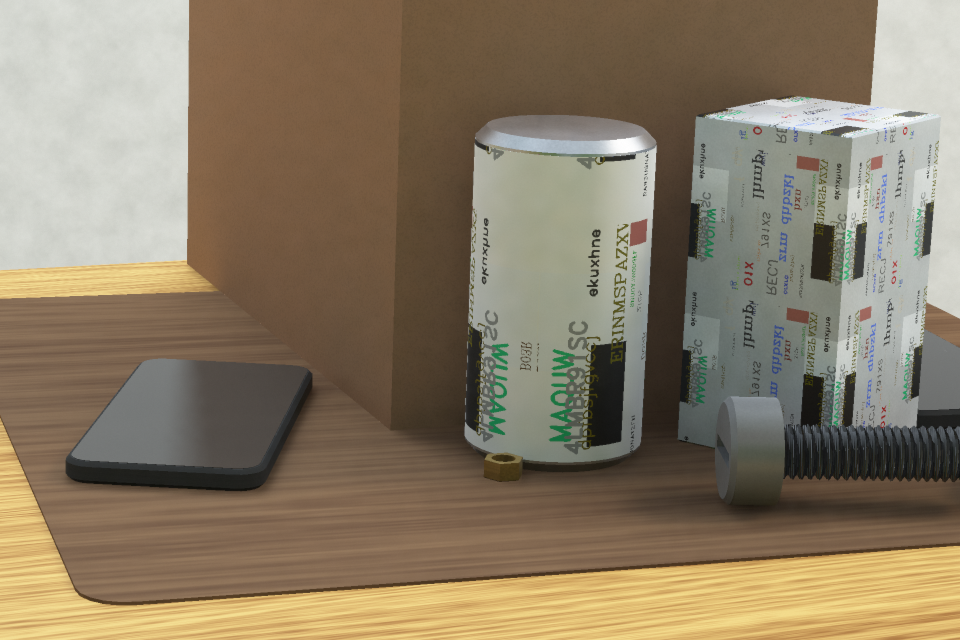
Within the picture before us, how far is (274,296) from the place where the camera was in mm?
1079

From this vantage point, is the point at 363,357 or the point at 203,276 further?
the point at 203,276

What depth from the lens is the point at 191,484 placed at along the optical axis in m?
0.864

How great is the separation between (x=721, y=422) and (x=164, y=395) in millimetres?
221

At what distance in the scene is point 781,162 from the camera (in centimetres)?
89.7

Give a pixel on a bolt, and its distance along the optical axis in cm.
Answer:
(819, 452), 86.3 cm

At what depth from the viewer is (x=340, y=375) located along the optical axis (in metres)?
0.999

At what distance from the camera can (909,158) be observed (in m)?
0.919

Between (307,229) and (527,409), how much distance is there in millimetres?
178

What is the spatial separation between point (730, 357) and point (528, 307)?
3.47 inches

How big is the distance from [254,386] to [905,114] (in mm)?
272

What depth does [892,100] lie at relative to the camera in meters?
4.324

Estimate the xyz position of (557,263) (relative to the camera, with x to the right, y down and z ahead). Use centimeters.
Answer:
(2.7, -2.0, 87.8)

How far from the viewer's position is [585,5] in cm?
93.4

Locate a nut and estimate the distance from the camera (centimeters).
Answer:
(503, 467), 88.5 centimeters

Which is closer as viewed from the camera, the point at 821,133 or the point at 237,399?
the point at 821,133

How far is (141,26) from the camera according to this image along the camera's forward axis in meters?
4.237

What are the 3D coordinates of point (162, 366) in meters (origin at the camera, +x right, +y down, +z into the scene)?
(-0.127, 0.019, 0.993)

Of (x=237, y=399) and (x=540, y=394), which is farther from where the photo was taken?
(x=237, y=399)
